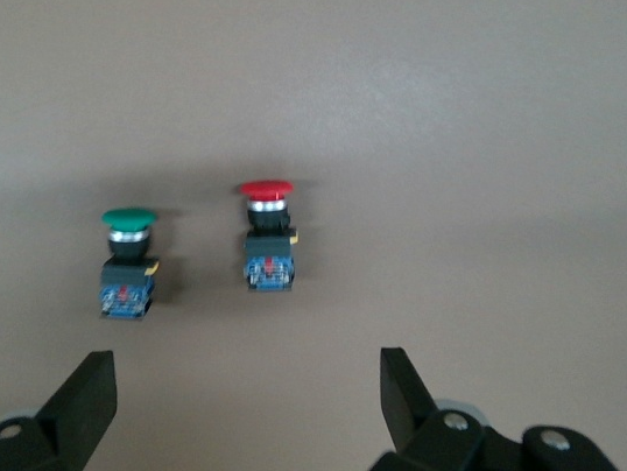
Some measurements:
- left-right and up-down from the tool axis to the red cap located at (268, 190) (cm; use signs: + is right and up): [1, 4]
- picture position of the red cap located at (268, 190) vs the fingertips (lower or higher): higher
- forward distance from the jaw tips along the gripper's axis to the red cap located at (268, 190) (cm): 17
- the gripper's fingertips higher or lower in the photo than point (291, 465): higher
